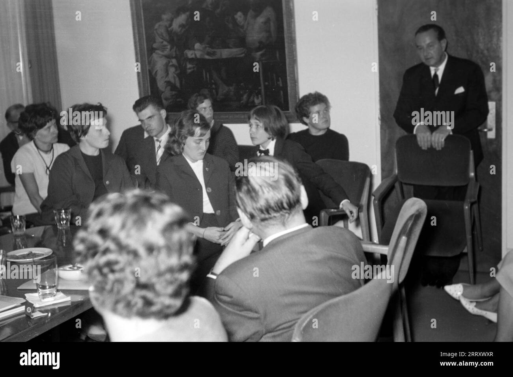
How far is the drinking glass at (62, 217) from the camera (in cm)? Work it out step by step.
Edge pixels: (62, 209), (62, 229)
Real span ≈ 9.5 cm
Span in pixels = 229 − 209 = 20 px
Focal length ≈ 530 px
Distance from the camera = focal length × real span / span in pixels = 530 × 9.5 / 20 = 251.8 cm
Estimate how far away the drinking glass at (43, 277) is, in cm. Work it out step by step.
Edge pixels: (44, 257), (46, 299)
Real span ≈ 13.4 cm
Span in pixels = √((46 − 44)² + (299 − 257)²) = 42 px
Distance from the camera = focal length × real span / span in pixels = 530 × 13.4 / 42 = 169.1 cm
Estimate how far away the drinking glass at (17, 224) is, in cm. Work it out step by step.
Edge pixels: (17, 215), (17, 234)
Real span ≈ 9.0 cm
Span in pixels = 234 − 215 = 19 px
Distance from the camera = focal length × real span / span in pixels = 530 × 9.0 / 19 = 251.1 cm
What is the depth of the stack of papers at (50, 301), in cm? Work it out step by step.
Edge pixels: (26, 299), (71, 298)
Real span ≈ 14.5 cm
Span in pixels = √((71 − 26)² + (299 − 298)²) = 45 px
Distance from the camera = focal length × real span / span in pixels = 530 × 14.5 / 45 = 170.8 cm
